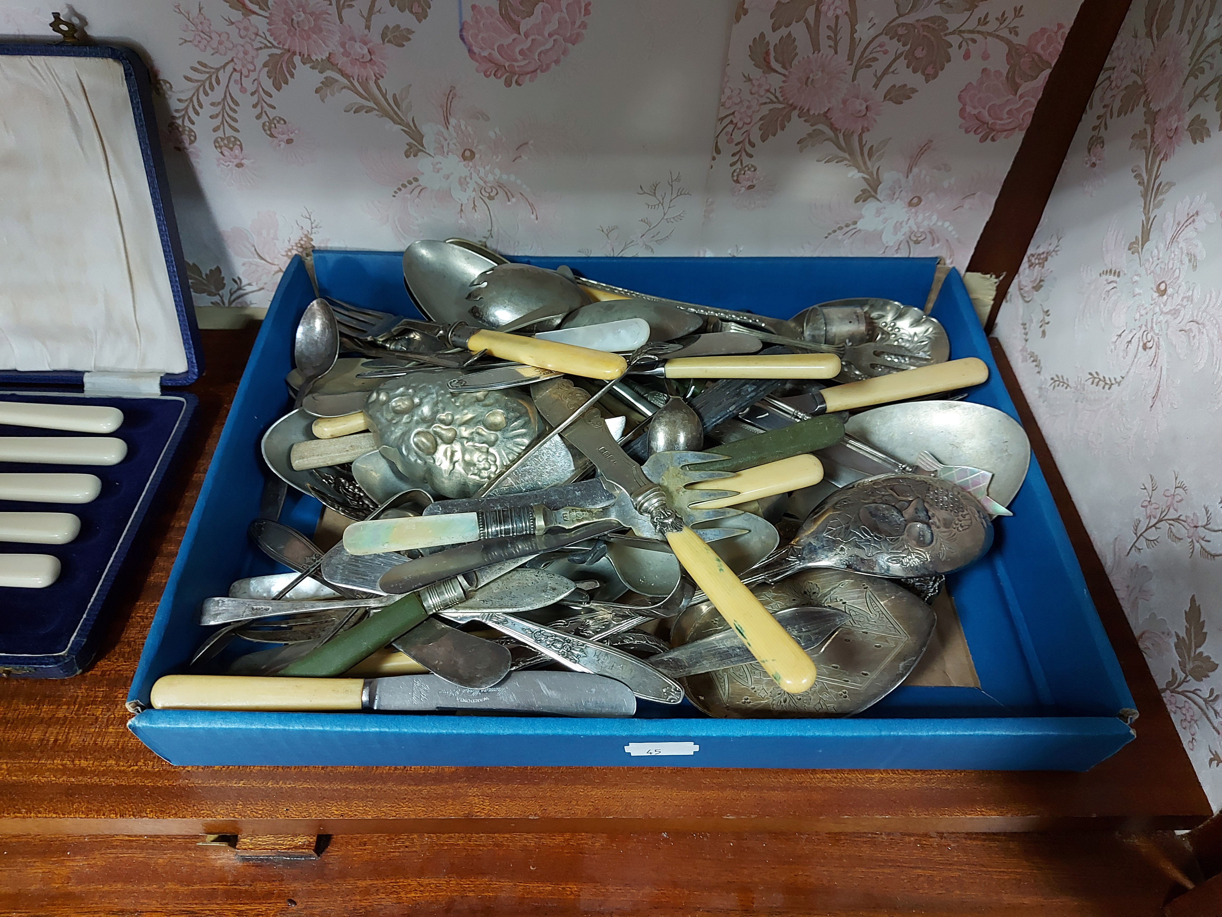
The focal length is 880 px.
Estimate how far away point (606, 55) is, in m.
0.530
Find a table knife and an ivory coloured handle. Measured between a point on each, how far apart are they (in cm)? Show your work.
Table knife: at (400, 693), depth ≈ 42.4 cm
Ivory coloured handle: at (254, 692), depth ≈ 42.0 cm
Offset in the image plane ≈ 6.8 cm
Depth offset = 42.4 - 42.0 = 0.4 cm
Straight-line distance = √(offset in the image plane² + depth offset²) = √(6.8² + 0.4²) = 6.8 cm
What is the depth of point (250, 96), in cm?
54.1
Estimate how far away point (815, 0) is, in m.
0.513
